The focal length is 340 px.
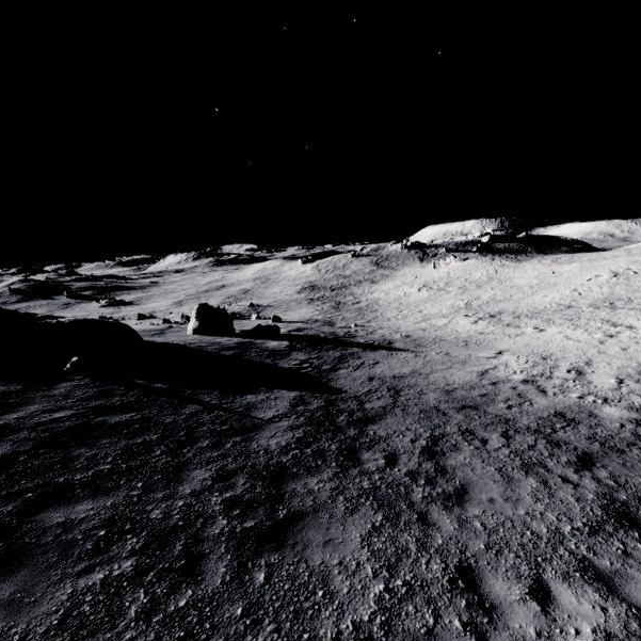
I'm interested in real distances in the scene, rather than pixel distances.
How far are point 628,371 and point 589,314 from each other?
1601 cm

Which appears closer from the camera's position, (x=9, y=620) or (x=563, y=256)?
(x=9, y=620)

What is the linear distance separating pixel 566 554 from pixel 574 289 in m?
44.2

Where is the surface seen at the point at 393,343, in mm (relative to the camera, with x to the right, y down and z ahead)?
(5287, 1743, 24862)

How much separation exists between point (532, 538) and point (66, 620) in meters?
7.25

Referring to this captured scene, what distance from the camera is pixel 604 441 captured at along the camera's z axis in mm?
10193

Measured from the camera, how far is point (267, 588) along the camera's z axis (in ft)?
15.7

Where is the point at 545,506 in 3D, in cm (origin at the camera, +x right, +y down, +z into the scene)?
(473, 391, 714)

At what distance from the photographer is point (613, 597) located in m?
4.97

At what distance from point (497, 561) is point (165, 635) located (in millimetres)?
5040

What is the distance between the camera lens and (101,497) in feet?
20.5

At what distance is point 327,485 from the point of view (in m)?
7.40

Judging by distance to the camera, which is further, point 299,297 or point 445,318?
point 299,297

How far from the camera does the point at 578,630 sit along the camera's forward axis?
4469 millimetres

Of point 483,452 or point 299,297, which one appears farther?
point 299,297

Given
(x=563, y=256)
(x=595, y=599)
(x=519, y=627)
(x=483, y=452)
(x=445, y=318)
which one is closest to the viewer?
(x=519, y=627)

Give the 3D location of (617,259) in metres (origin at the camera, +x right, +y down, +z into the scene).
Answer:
(41.26, -8.40, 47.34)

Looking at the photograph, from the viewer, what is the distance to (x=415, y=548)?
5.78m

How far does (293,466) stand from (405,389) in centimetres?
779

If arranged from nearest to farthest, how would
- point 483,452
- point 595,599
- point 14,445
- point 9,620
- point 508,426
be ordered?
point 9,620
point 595,599
point 14,445
point 483,452
point 508,426

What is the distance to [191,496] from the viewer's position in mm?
6572

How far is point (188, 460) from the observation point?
7.84 m

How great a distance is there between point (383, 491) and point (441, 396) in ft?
24.4
